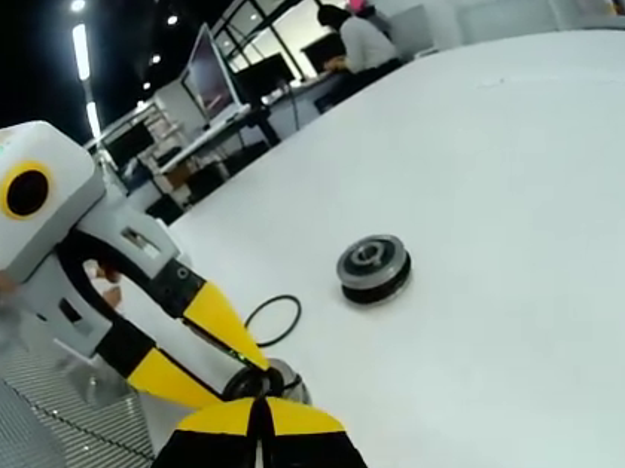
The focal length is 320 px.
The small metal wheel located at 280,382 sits 12.9 centimeters from the camera.
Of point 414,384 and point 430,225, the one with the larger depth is point 430,225.
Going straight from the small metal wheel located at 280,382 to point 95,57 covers 375.1 centimeters.
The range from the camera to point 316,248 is 24.9 centimeters.
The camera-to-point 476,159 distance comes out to 24.3 centimeters.
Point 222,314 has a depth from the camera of 13.6 centimeters.
